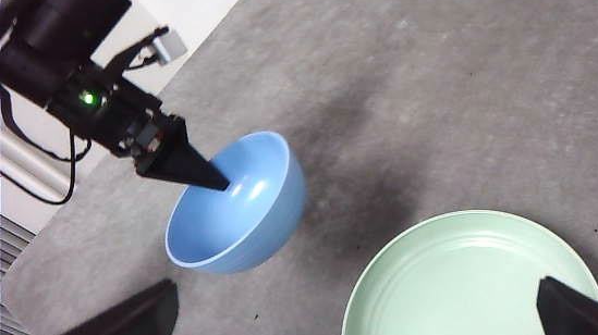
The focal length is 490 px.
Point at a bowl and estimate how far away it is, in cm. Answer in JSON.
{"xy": [221, 232], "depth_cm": 46.1}
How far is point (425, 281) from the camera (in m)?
0.421
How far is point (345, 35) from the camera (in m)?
0.712
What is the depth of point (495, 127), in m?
0.491
